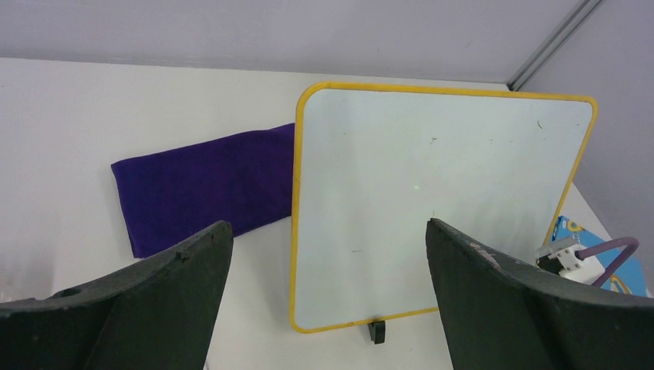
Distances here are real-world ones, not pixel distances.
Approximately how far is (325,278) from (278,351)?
0.109 meters

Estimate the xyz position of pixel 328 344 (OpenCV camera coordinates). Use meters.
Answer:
(-0.005, 0.190, 0.399)

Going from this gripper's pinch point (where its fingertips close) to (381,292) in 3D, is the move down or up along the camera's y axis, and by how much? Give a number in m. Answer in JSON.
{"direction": "down", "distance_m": 0.106}

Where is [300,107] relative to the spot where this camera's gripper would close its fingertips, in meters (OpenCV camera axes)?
(-0.025, -0.084, 0.127)

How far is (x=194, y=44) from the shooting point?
565 mm

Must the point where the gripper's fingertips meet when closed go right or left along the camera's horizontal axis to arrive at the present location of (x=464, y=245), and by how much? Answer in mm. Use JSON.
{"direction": "right", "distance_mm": 45}

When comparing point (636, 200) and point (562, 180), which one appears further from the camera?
point (636, 200)

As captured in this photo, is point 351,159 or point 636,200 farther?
point 636,200

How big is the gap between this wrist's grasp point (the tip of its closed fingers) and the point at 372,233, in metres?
0.208

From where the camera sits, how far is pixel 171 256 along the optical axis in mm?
102

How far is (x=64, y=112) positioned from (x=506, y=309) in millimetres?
596

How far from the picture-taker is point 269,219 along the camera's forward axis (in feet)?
1.506

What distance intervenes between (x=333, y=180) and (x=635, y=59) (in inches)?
27.79

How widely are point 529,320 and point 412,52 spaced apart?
2.354 ft

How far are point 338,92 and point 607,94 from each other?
70.1 cm

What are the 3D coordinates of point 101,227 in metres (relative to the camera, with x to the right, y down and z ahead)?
(-0.282, 0.051, 0.403)

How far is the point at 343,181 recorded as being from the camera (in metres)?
0.315

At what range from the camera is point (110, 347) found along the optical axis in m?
0.069

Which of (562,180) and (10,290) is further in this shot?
(562,180)

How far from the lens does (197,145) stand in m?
0.482

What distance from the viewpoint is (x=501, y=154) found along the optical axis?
358mm

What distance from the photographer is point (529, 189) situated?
0.392 meters

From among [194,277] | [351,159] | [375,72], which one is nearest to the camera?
[194,277]

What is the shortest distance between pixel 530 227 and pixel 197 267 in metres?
0.432

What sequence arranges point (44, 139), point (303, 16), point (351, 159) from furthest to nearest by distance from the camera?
point (303, 16) → point (44, 139) → point (351, 159)

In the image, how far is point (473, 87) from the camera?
795mm

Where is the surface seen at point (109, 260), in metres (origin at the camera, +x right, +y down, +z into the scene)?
(-0.260, 0.087, 0.386)
